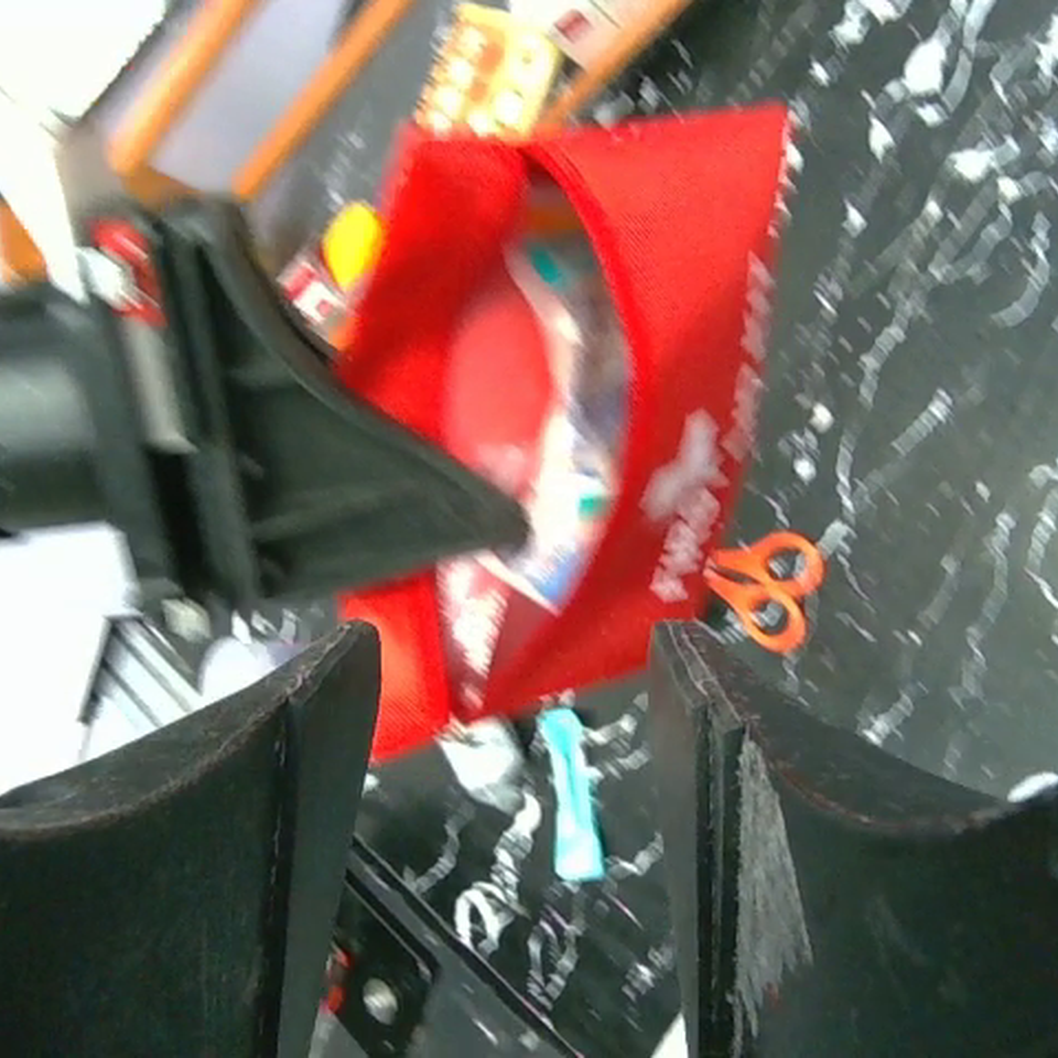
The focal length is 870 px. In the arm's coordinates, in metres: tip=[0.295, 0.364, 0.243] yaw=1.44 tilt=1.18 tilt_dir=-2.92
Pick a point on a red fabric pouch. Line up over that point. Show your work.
Red fabric pouch: at (677, 197)
Going straight down, the gripper lands at: (907, 663)
Gap right in the picture ≈ 0.007 m, after correcting for the viewing angle (in raw pixels, the point is left of the landing spot)
Gap up in the picture ≈ 0.103 m
Picture right, in the arm's axes = (cos(yaw), sin(yaw)) = (cos(1.44), sin(1.44)) = (0.130, 0.991)
Picture up, in the arm's axes = (-sin(yaw), cos(yaw)) = (-0.991, 0.130)
Move = gap right · picture right + gap up · picture up = 0.007 · (0.130, 0.991) + 0.103 · (-0.991, 0.130) = (-0.101, 0.020) m
Target = tip + move = (0.295, 0.364) + (-0.101, 0.020) = (0.194, 0.384) m
Length of the move = √((-0.101)² + 0.020²) = 0.103 m
Already lined up (within 0.02 m)? 0.103 ≥ 0.02, so no
